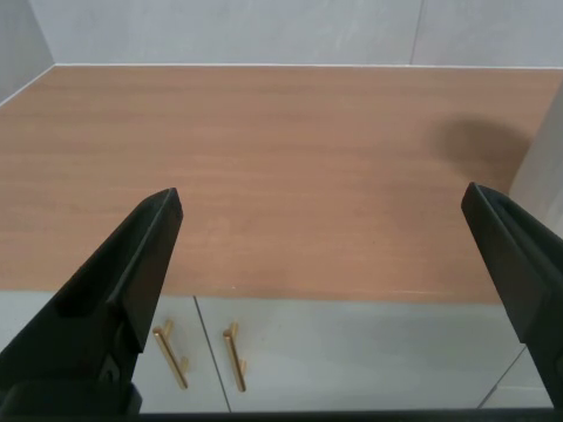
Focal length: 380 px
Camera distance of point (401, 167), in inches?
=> 21.1in
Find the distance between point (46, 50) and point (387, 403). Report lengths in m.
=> 0.966m
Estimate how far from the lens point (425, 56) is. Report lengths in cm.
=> 79.6cm
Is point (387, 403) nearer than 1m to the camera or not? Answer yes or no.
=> Yes
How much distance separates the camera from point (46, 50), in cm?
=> 83.1cm
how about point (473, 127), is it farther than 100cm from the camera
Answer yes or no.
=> No
